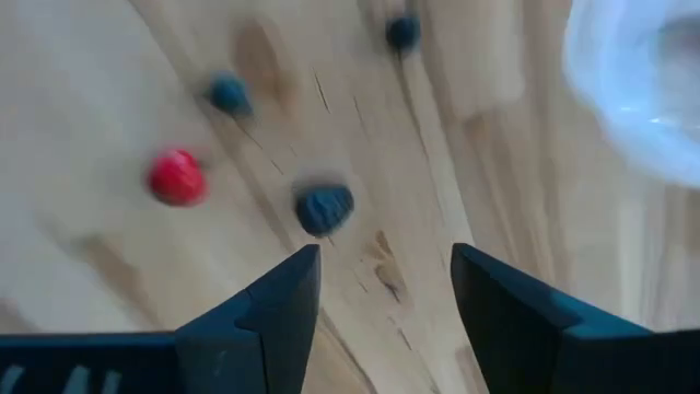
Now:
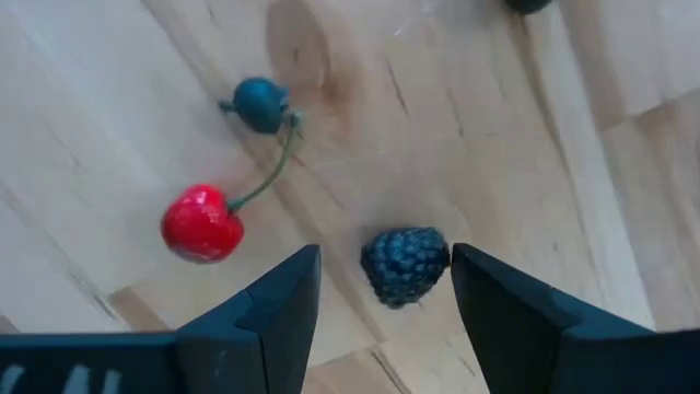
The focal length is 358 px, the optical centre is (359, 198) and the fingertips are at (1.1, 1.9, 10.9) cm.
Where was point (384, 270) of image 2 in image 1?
[313, 218]
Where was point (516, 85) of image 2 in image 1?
[395, 96]
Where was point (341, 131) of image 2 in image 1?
[282, 120]
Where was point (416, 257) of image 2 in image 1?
[335, 209]
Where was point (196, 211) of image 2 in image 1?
[178, 169]
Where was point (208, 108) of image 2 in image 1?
[184, 97]
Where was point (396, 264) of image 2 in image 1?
[321, 214]
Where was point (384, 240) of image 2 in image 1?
[312, 198]
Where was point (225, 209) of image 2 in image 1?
[199, 169]
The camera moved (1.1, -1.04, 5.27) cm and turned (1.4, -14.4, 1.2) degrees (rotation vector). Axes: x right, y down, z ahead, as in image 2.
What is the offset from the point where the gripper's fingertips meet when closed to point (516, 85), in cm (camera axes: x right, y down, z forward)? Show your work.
Same point in image 1: (395, 96)
Lens distortion: small, but the shift is too small to rely on once the turn is undone
Depth by eye ~ 9.8 cm
Right of the camera = (x - centre x) * depth / focal length = (516 - 359) * 9.8 / 358 = 4.3 cm
Down from the camera = (y - centre y) * depth / focal length = (85 - 198) * 9.8 / 358 = -3.1 cm
From the fingertips = (right, down, depth) - fingertips = (4.3, -3.1, 9.8) - (1.1, 1.9, 10.9) = (3.2, -5.0, -1.1) cm
Between the fingers? no
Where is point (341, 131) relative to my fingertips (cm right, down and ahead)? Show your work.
Same point in image 1: (282, 120)
Lens distortion: small
Without the rotation = (282, 120) rotated by (-1.4, 14.4, -1.2) degrees = (372, 131)
Parallax in x = 372 - 341 = 31 px
Pixels from centre = 372 - 359 = 13 px
Depth = (focal length * move right - pixels from centre * move ahead) / parallax = (358 * 1.1 - 13 * 5.27) / 31 = (393.8 - 68.51) / 31 = 325.29 / 31 = 10.5 cm
Right of the camera = (x - centre x) * depth / focal length = (341 - 359) * 10.5 / 358 = -0.5 cm
Down from the camera = (y - centre y) * depth / focal length = (131 - 198) * 10.5 / 358 = -2.0 cm
From the fingertips = (right, down, depth) - fingertips = (-0.5, -2.0, 10.5) - (1.1, 1.9, 10.9) = (-1.6, -3.9, -0.4) cm
Between the fingers? no
